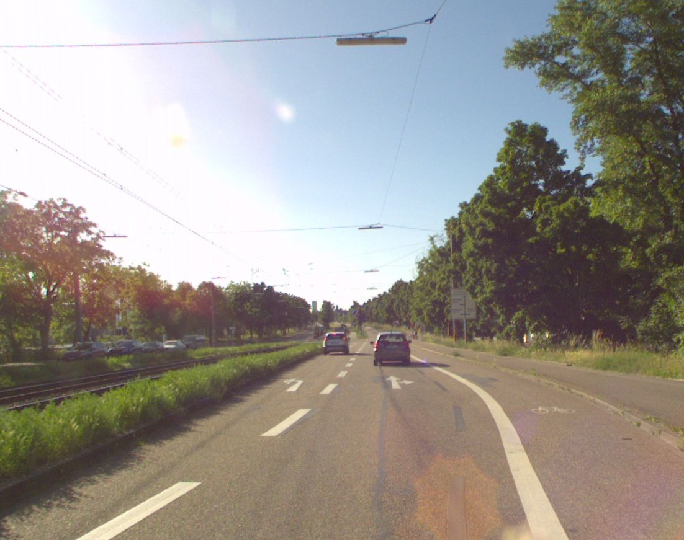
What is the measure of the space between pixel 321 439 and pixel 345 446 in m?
0.60

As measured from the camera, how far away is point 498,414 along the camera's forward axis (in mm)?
10351

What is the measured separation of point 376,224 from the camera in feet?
131

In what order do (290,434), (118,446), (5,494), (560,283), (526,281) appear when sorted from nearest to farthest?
(5,494) → (118,446) → (290,434) → (526,281) → (560,283)

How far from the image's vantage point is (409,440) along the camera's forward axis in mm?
8243

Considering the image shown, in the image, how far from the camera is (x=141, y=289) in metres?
70.0

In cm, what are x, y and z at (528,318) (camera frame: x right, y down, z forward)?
(1087, 284, 3413)

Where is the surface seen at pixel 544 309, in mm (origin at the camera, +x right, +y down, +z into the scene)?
(9916, 1949, 28622)

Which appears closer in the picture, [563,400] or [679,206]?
[563,400]

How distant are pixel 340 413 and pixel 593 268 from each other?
2317cm

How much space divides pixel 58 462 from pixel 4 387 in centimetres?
1447

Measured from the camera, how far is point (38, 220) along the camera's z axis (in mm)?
46710

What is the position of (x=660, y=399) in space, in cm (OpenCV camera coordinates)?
(606, 243, 1091)

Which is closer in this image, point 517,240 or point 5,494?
point 5,494

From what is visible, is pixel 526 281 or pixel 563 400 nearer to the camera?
pixel 563 400

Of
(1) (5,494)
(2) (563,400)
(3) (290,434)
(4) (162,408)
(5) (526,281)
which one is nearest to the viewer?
(1) (5,494)

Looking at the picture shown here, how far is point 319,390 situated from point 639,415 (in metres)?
8.20

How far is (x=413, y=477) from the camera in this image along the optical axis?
6265mm

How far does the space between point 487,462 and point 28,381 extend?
735 inches

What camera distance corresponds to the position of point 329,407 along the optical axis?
1215 centimetres

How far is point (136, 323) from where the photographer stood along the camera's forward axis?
7516 centimetres

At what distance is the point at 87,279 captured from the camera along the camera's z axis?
5683 cm

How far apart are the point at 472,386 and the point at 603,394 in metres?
3.86
